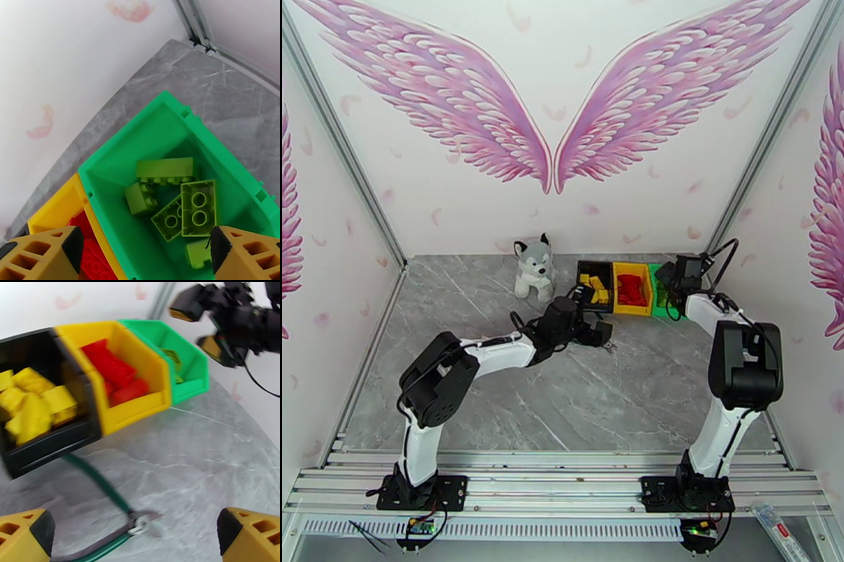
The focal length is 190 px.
Question: How far laterally do the gripper fingers have to travel to be aligned with the yellow bin at x=142, y=410 (cm)? Format: JSON Positive means right.
Answer: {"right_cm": 0.6}

Question: 35 cm forward along the gripper axis — would that still leave it short of the yellow bin at x=142, y=410? Format: JSON
Answer: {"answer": false}

Question: how far to the black bin at x=49, y=453 from the fingertips
Use cm. Format: JSON
Answer: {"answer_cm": 13.5}

